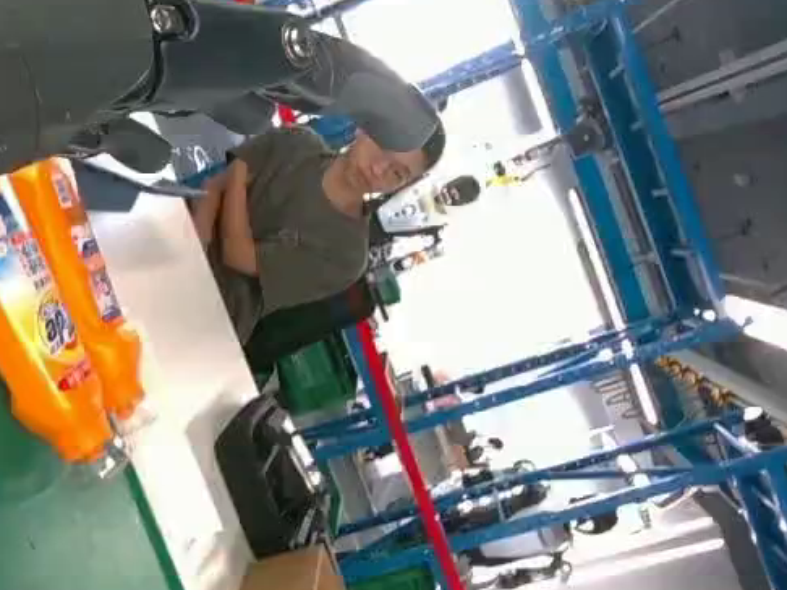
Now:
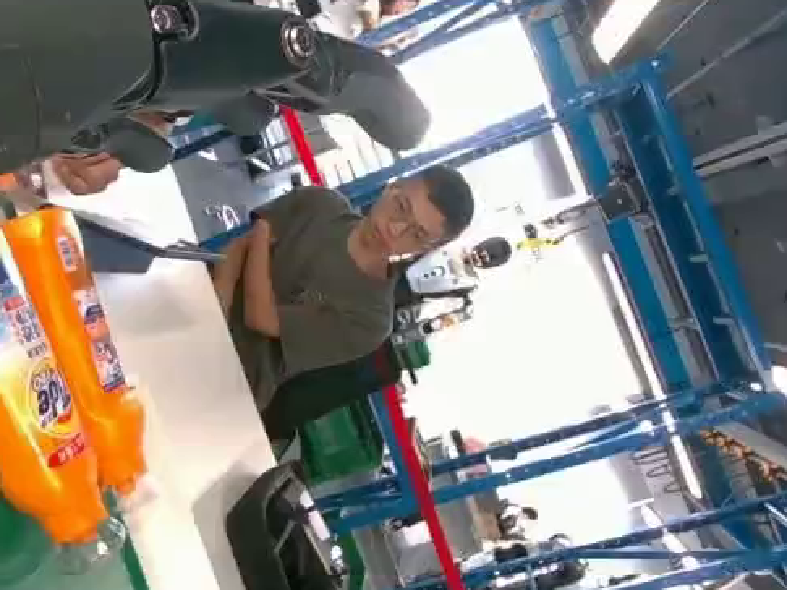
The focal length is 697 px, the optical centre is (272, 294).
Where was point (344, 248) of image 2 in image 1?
[319, 188]
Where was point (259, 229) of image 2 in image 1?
[236, 169]
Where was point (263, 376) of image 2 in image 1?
[242, 313]
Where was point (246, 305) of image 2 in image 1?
[225, 244]
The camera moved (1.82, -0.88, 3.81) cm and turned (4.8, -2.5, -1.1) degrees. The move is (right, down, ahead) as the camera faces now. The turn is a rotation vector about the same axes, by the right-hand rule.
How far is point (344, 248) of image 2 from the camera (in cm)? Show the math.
In image 1: (319, 188)
Lens distortion: small
With the camera's turn undone = (319, 188) rotated by (-4.8, 2.5, 1.1) degrees = (351, 248)
Shift in x = 351 − 344 = 7 px, too small to triangulate
Depth ≈ 160.4 cm
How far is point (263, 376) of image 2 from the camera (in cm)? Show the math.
In image 1: (242, 313)
Lens distortion: small
With the camera's turn undone = (242, 313) rotated by (-4.8, 2.5, 1.1) degrees = (271, 371)
Shift in x = 271 − 263 = 8 px, too small to triangulate
Depth ≈ 161.2 cm
